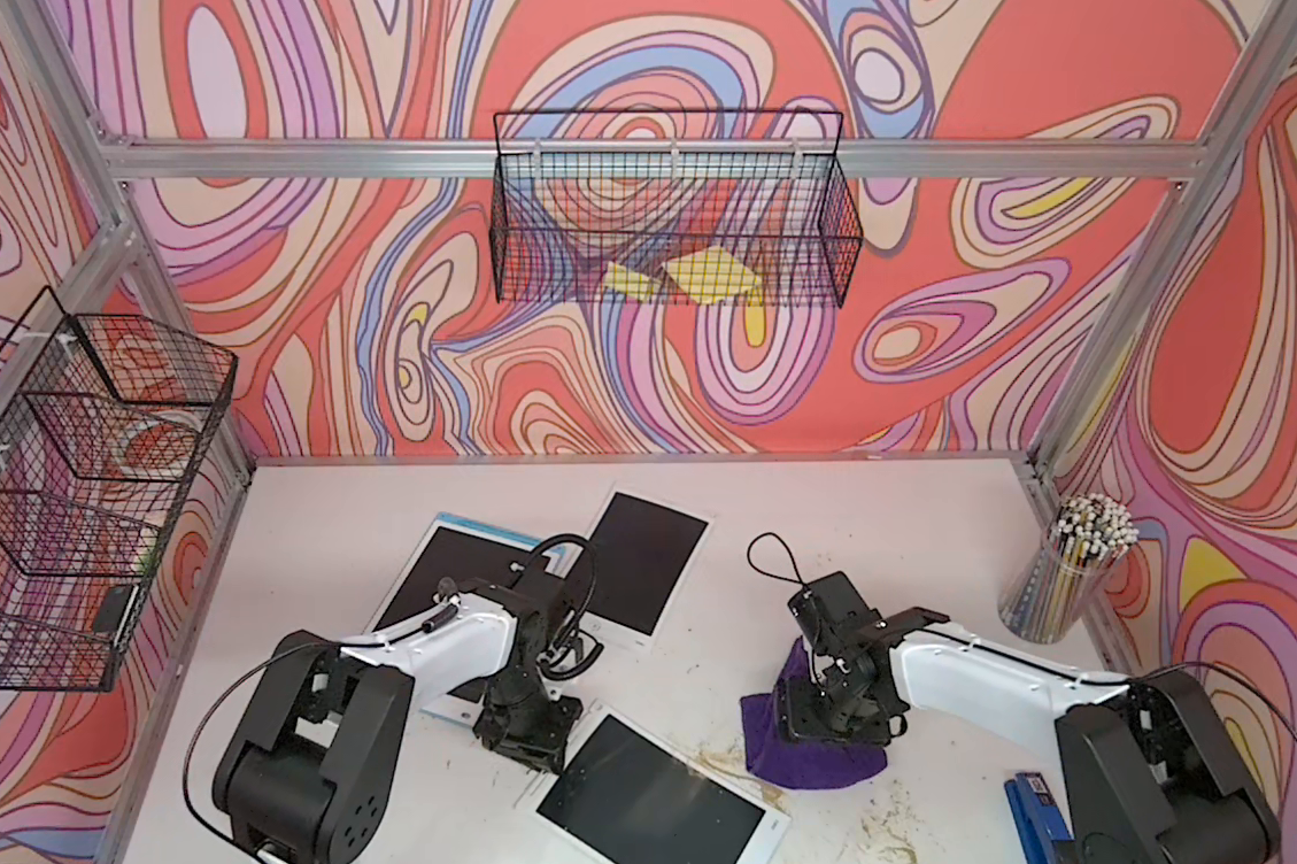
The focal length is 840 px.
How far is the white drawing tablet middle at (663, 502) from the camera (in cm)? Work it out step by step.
Opposite edges: (614, 486), (712, 518)
Real size ≈ 14.5 cm
Apparent size = sqrt((712 - 614)^2 + (518 - 486)^2) = 103 px
Depth = focal length * real size / apparent size = 840 * 14.5 / 103 = 118.3 cm
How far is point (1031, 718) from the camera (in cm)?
55.2
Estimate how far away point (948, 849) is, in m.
0.874
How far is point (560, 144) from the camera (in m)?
0.910
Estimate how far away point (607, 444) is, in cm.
125.6
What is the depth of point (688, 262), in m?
0.919
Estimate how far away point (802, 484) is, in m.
1.200
